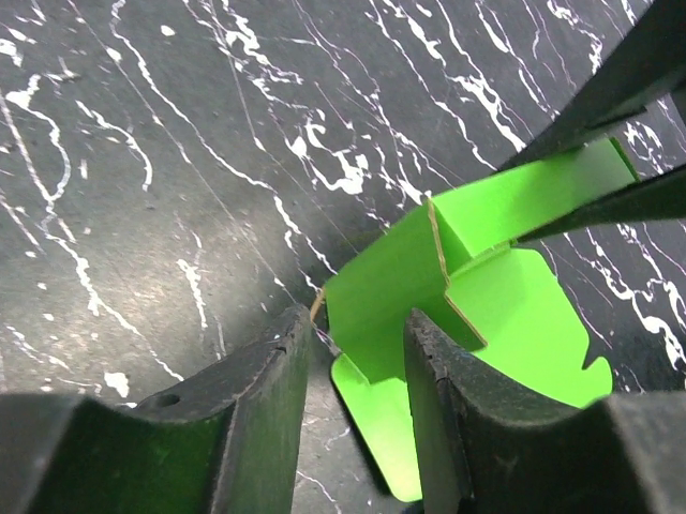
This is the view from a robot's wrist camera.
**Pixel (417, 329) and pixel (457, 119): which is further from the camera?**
Pixel (457, 119).

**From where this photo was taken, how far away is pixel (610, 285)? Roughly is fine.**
311 millimetres.

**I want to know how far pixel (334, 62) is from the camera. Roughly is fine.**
244 millimetres.

